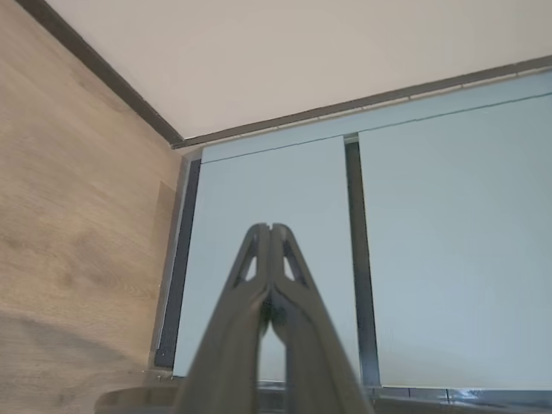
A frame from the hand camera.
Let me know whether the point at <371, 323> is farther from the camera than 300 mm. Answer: Yes
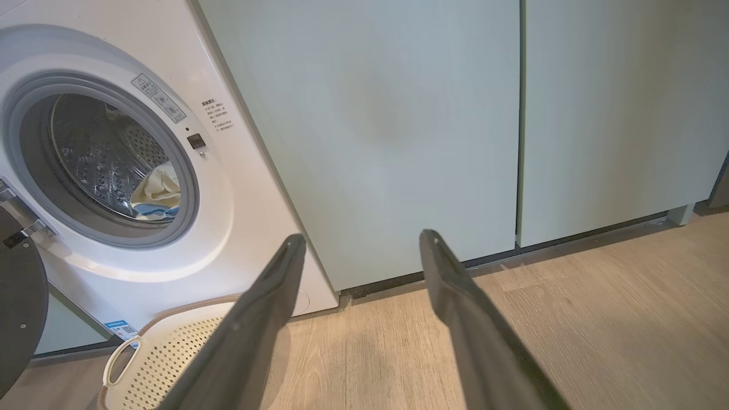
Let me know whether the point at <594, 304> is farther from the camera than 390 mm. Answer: Yes
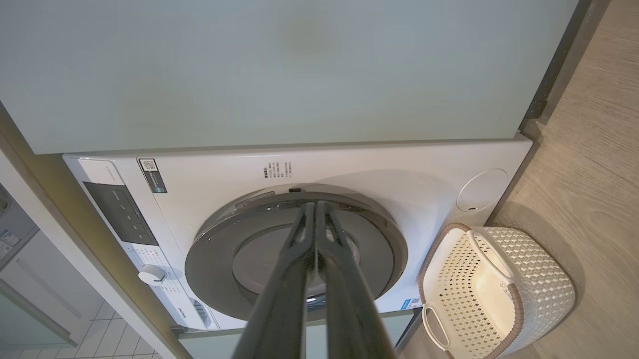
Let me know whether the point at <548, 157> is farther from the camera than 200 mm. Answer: Yes
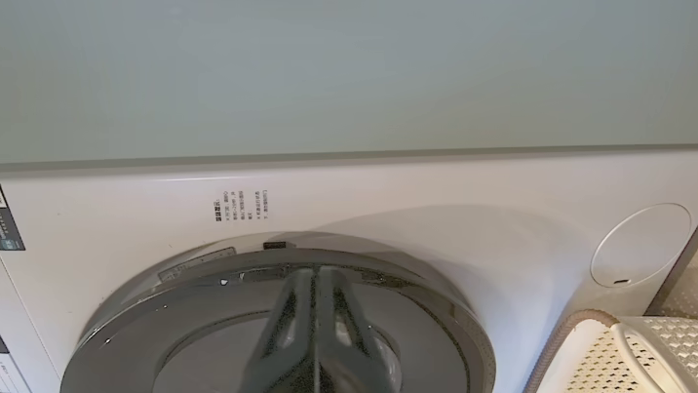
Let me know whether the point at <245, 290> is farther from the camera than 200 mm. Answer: Yes
